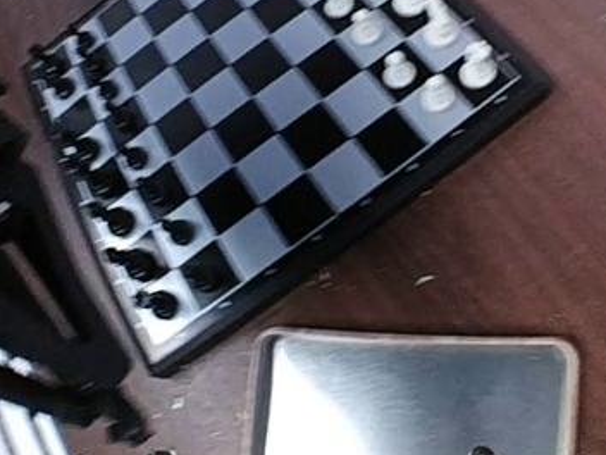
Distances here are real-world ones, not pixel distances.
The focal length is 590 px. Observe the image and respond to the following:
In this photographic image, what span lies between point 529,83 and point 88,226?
0.935ft

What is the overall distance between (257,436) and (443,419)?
0.101 m

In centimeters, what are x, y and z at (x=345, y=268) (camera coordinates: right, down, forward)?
(2.3, 2.3, 32.5)

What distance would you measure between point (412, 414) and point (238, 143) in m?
0.184

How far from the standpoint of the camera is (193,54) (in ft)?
1.234

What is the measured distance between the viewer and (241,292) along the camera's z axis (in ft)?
1.056

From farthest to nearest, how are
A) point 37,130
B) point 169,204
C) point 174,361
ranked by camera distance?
point 37,130 → point 169,204 → point 174,361

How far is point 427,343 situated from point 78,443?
0.228 meters

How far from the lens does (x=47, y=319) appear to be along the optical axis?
178mm

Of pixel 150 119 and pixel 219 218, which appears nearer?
pixel 219 218

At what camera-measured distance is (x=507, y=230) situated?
1.000 feet

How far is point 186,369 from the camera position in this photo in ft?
1.103

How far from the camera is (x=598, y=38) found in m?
0.315

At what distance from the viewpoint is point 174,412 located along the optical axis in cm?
33.1

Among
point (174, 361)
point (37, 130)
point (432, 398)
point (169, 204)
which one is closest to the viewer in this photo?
point (432, 398)

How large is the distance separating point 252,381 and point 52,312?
6.15 inches

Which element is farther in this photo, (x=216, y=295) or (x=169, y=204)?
(x=169, y=204)

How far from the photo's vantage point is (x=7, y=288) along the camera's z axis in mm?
181

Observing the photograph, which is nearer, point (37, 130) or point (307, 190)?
point (307, 190)

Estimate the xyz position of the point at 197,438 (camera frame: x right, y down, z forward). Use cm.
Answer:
(-6.1, 12.3, 32.3)

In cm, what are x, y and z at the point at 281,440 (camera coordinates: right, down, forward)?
(-1.2, 11.7, 30.8)

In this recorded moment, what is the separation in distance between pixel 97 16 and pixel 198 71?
0.398 ft

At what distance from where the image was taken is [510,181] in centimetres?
31.1
